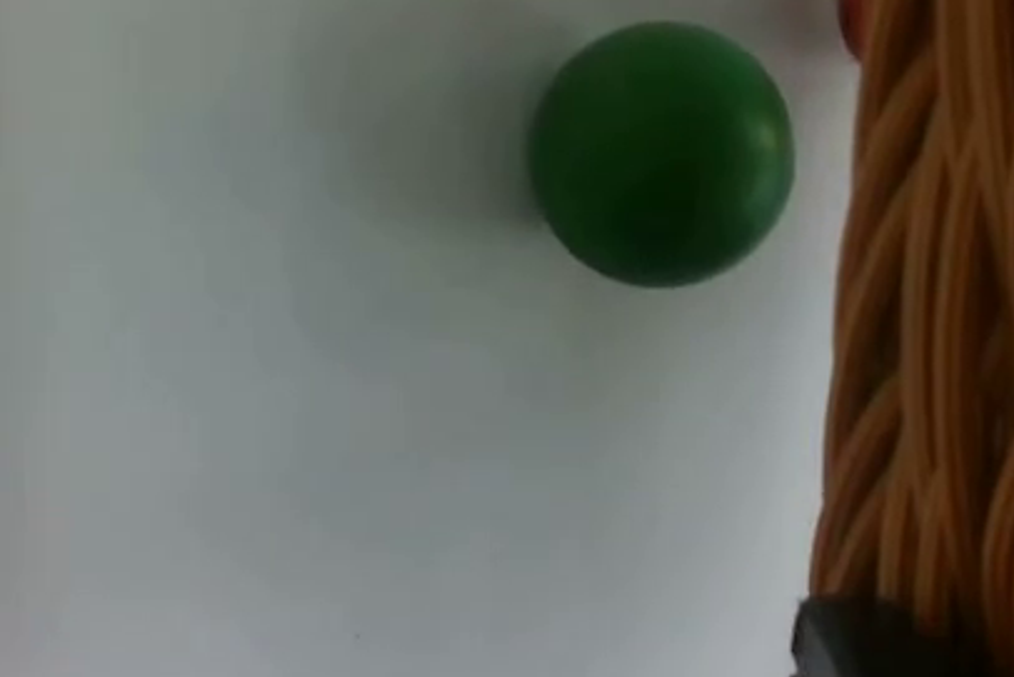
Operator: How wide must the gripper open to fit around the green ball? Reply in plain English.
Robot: Somewhere near 4.5 cm.
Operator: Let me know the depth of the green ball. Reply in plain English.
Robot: Depth: 25.4 cm.
